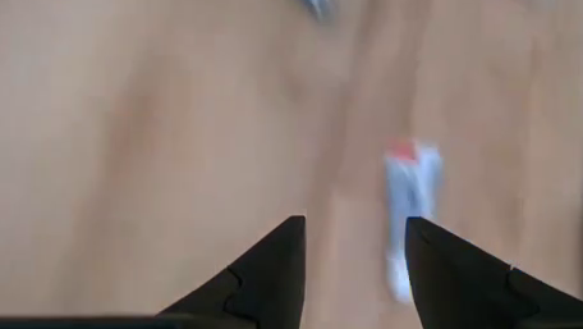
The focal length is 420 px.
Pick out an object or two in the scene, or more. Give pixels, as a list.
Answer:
- tube (405, 209)

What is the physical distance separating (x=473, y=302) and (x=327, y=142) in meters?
0.217

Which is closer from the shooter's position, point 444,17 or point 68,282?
point 68,282

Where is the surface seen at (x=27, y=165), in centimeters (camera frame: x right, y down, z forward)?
(-15.4, 0.1, 25.2)

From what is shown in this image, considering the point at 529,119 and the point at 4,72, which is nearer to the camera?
the point at 4,72

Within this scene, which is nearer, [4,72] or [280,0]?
[4,72]

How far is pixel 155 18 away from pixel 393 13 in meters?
0.171

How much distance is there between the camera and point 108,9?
0.918 feet

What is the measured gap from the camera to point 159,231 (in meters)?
0.253

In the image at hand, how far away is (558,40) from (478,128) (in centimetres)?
11.7

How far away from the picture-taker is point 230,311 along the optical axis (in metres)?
0.062

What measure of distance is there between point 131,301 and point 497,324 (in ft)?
0.744

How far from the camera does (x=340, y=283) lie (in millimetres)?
260

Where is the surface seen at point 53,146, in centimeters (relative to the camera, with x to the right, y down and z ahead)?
(-14.2, -1.1, 25.6)

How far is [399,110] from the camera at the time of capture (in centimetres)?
29.3

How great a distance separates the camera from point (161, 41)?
0.280m

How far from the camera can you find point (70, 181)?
253 millimetres

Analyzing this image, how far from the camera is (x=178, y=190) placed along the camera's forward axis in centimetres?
26.0
